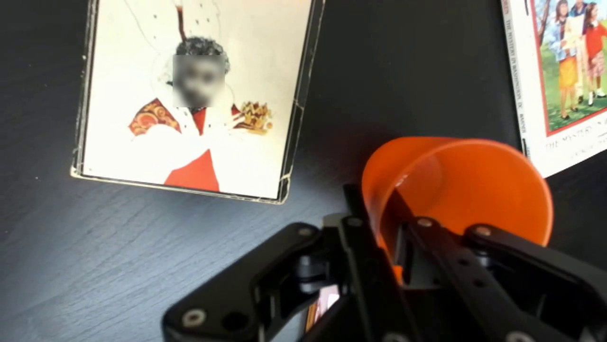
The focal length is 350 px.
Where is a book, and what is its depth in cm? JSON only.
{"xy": [199, 63], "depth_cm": 18.5}
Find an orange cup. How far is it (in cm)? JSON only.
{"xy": [466, 182], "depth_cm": 19.6}
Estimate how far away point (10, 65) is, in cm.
16.7
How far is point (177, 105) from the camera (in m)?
0.186
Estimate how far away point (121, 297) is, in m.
0.203
